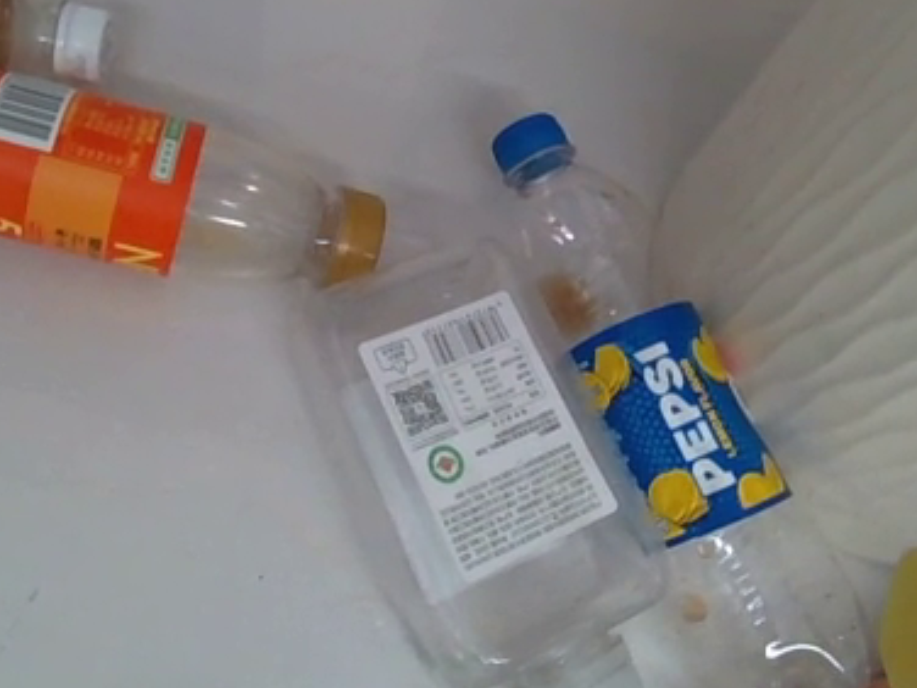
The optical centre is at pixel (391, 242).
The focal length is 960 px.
Operator: If the gripper had to move its fingertip point to the orange-label bottle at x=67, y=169, what x, y, z displacement in cm along the camera axes (x right, y down, z forward) would that be?
Robot: (-11.0, -5.9, 22.6)
Operator: In cm, what are the coordinates of the white label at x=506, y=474 in a camera-aligned frame (x right, y down, z forward) whose origin is the gripper's fingertip point?
Robot: (3.6, 4.1, 22.2)
